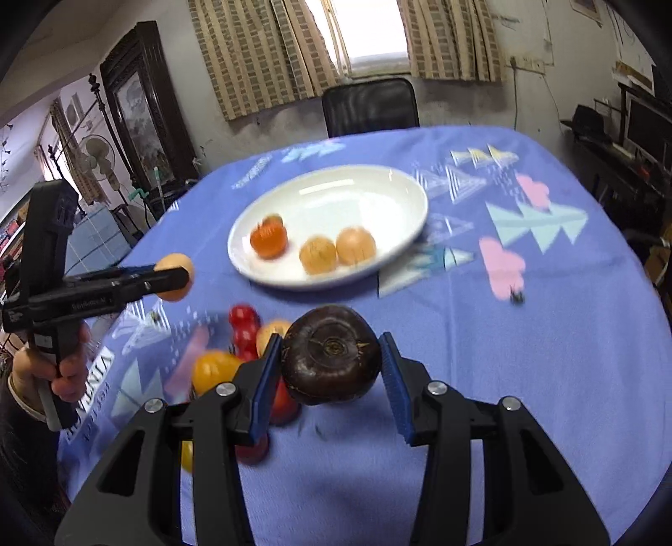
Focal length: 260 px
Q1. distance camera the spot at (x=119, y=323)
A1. 299 millimetres.

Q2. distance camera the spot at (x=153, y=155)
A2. 1324 millimetres.

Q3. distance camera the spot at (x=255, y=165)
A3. 636 millimetres.

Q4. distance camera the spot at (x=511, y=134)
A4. 407 millimetres.

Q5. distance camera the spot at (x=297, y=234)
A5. 338 millimetres.

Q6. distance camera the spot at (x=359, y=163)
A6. 473 millimetres.

